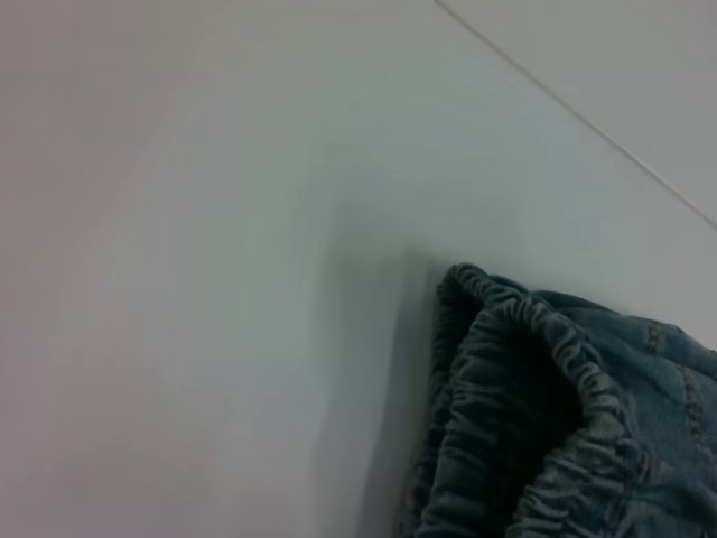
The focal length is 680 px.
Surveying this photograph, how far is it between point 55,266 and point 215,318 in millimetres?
45

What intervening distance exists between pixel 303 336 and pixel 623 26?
0.340 metres

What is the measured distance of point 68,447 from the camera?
0.543ft

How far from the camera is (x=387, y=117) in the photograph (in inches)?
10.87

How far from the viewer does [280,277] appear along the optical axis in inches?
8.61

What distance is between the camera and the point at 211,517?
179mm

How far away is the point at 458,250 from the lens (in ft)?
0.892

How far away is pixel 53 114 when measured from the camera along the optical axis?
0.194 m

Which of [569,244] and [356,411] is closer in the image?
[356,411]

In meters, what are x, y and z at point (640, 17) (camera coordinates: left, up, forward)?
(-0.193, 0.170, 0.458)

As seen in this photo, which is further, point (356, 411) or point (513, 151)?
point (513, 151)

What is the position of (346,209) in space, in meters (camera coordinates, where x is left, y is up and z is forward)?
(0.001, 0.023, 0.246)

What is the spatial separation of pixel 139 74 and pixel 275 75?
52mm

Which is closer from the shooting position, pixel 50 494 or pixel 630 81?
pixel 50 494

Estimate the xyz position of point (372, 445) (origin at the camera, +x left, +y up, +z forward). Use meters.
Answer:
(-0.007, -0.055, 0.216)

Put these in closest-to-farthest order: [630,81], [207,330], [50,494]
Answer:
1. [50,494]
2. [207,330]
3. [630,81]

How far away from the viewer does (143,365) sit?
0.601 feet

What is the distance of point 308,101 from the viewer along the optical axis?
25.4 centimetres

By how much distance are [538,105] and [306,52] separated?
0.139 meters

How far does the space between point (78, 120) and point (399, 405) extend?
133mm

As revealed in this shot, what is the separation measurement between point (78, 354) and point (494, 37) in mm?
259

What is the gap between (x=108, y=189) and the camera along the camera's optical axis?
0.195 metres

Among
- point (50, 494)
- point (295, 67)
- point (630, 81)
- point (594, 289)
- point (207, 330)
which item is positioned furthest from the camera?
point (630, 81)
